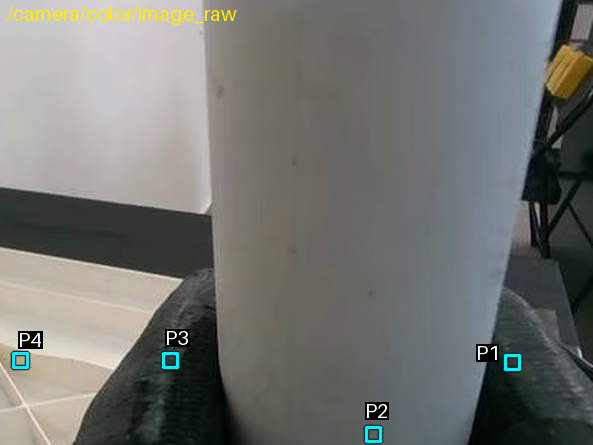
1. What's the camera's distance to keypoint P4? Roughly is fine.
approx. 17 inches
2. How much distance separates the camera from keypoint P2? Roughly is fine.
approx. 2 inches
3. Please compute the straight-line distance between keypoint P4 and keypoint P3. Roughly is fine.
approx. 17 inches
